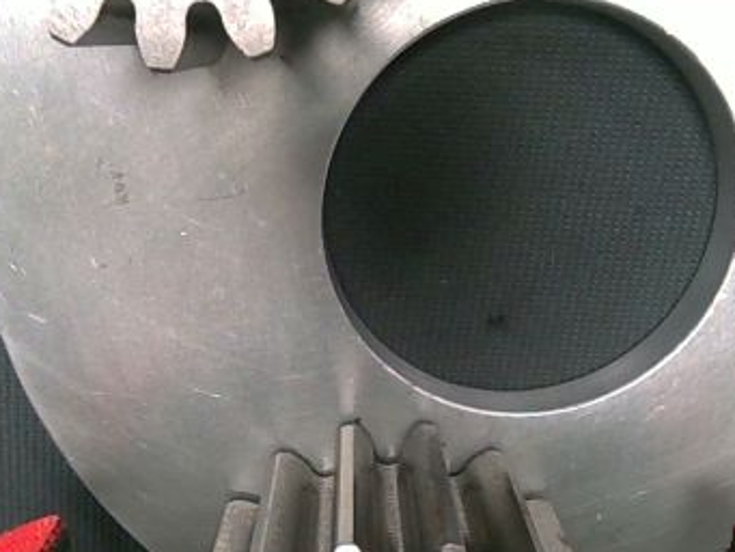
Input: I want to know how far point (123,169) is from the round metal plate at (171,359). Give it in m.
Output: 0.024 m
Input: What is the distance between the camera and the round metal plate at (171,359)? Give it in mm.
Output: 104 mm
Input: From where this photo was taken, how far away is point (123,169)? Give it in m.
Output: 0.097 m
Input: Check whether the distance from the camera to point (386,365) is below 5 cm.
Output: no
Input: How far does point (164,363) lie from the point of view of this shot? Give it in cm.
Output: 10.4 cm
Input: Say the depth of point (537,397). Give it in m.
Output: 0.111 m
